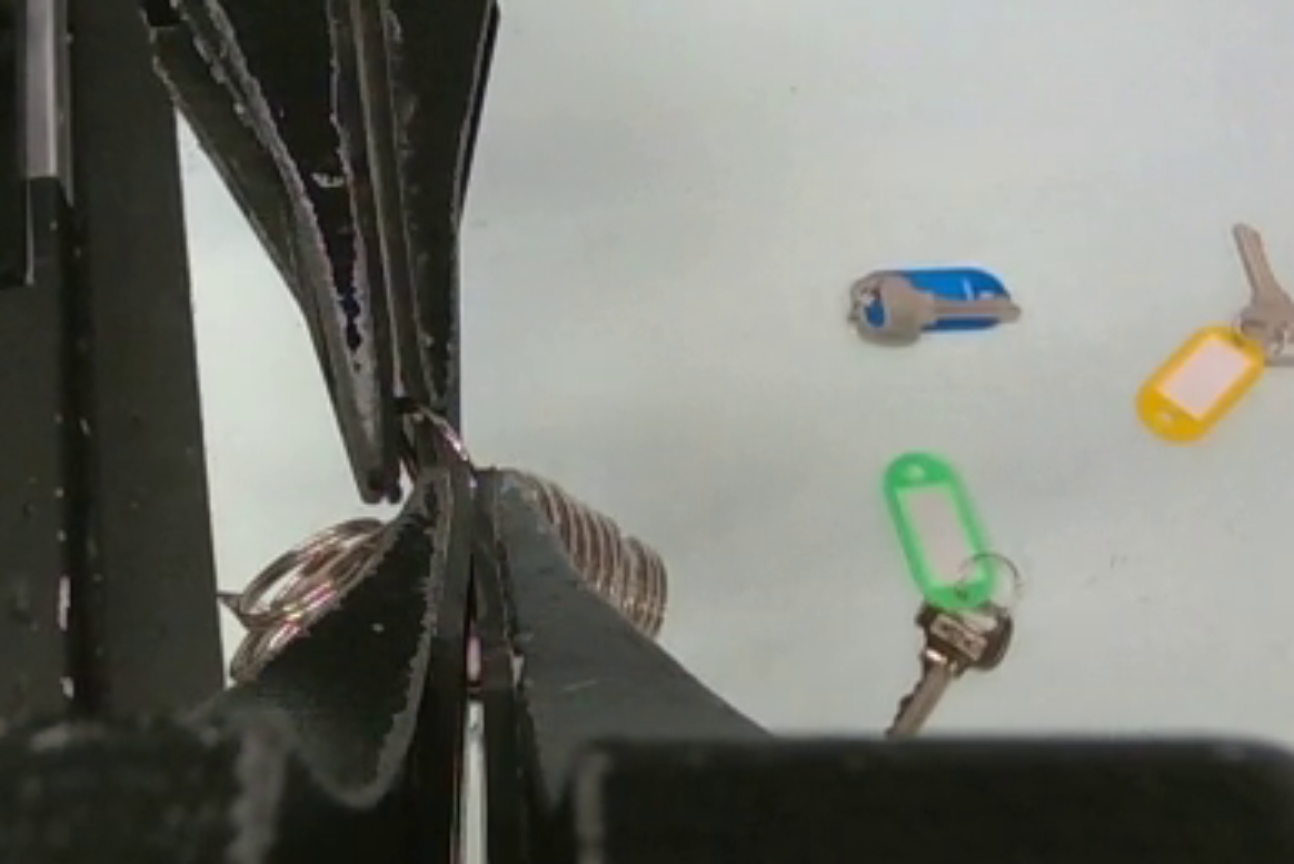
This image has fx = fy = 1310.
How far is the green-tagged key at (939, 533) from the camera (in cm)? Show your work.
Actual size ≈ 4.9 cm
Edge pixels: (908, 454), (971, 612)
Size in the image = sqrt((971 - 908)^2 + (612 - 454)^2) = 170 px
Distance = focal length * actual size / size in the image = 1310 * 4.9 / 170 = 37.8 cm
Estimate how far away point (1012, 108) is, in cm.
45.6
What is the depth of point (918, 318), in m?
0.410
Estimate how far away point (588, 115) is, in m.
0.454
